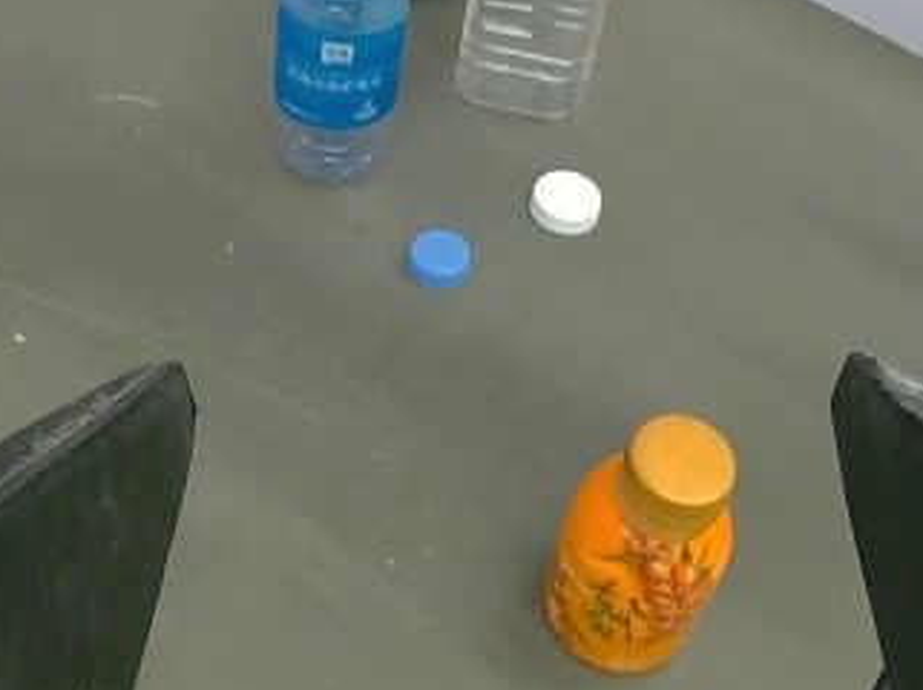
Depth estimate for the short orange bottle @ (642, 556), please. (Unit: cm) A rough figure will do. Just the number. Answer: 41
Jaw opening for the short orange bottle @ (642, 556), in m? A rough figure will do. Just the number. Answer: 0.06
